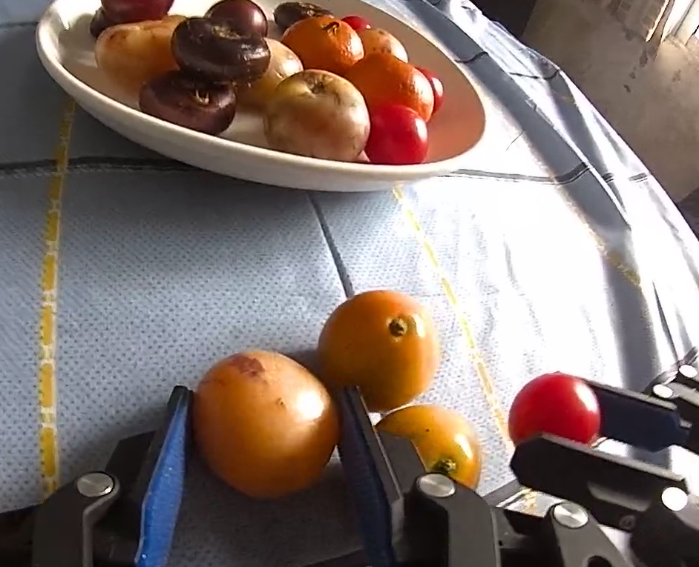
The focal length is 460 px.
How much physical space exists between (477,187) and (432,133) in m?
0.042

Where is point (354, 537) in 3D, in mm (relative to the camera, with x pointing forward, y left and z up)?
(122, -4, -75)

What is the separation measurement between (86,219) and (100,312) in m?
0.042

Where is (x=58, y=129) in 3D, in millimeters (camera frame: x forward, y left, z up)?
(168, 129, 72)

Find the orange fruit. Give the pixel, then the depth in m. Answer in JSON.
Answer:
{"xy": [266, 424], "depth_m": 0.103}

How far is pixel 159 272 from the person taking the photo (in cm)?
14.8

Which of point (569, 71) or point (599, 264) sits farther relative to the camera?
point (569, 71)

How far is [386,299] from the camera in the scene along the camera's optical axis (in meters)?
0.133

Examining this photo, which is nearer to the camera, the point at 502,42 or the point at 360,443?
the point at 360,443

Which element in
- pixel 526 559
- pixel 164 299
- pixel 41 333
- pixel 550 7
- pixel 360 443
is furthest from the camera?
pixel 550 7

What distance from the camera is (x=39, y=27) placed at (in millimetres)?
156

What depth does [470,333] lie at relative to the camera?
7.45 inches

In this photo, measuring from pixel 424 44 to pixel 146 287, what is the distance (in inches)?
10.45

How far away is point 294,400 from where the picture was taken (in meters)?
0.109

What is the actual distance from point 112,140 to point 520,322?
0.205 meters

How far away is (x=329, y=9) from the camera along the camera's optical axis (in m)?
0.310

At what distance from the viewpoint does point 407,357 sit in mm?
127

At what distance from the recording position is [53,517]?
0.059 m
